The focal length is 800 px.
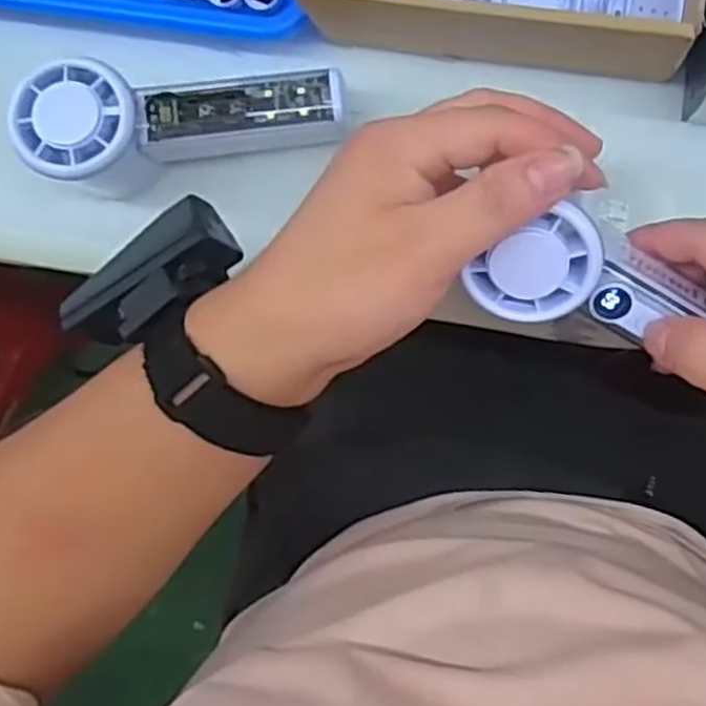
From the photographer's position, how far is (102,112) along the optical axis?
1.270ft

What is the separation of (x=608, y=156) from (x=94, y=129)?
25.0 centimetres

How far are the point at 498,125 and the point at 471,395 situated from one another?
26.8 cm

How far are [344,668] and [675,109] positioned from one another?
0.298 m

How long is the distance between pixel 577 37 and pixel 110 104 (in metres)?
0.228

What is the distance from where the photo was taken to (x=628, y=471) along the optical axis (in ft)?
1.682

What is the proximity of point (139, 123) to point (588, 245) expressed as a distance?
0.226 m

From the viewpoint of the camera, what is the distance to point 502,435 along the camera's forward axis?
52.9 centimetres

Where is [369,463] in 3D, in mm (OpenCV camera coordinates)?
(14, 66, 519)

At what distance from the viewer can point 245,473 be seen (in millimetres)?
367

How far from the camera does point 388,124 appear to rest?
292 mm

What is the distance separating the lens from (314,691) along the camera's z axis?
280 millimetres

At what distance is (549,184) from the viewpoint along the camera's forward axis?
0.271 m

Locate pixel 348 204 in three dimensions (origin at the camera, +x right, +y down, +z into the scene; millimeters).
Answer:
(0, -55, 291)

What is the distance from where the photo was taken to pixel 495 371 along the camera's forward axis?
52.7cm

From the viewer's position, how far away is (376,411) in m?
0.519

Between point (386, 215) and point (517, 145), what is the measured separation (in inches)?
2.18

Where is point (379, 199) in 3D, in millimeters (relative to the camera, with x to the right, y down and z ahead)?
(11, -57, 286)
